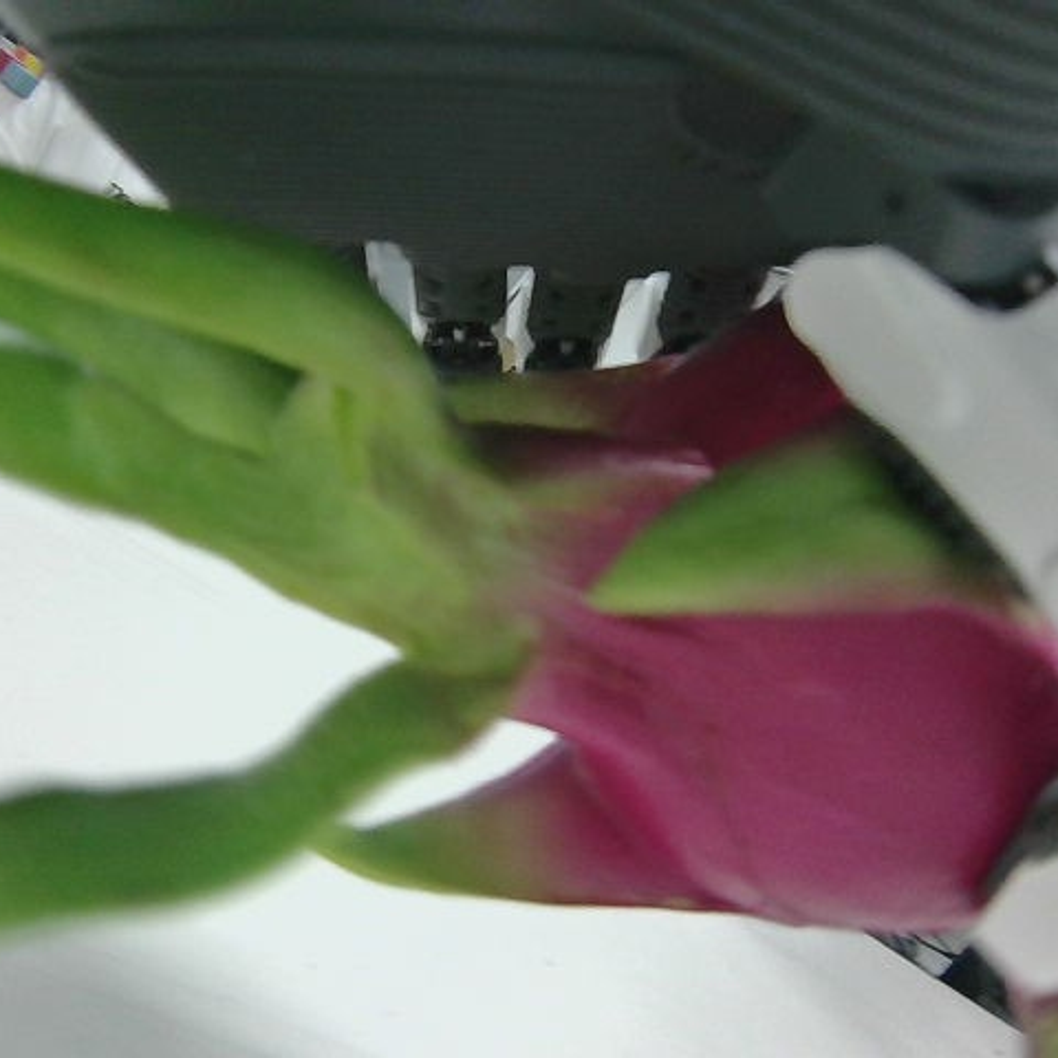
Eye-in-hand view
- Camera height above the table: 17.9 centimetres
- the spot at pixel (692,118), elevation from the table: 20.0 centimetres
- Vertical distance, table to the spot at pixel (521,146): 19.2 centimetres
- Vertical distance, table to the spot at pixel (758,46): 20.3 centimetres
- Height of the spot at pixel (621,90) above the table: 19.8 centimetres
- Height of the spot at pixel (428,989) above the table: 0.0 centimetres
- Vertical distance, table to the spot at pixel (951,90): 20.8 centimetres
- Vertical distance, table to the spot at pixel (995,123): 20.9 centimetres
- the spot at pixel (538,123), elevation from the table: 19.3 centimetres
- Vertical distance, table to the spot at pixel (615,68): 19.8 centimetres
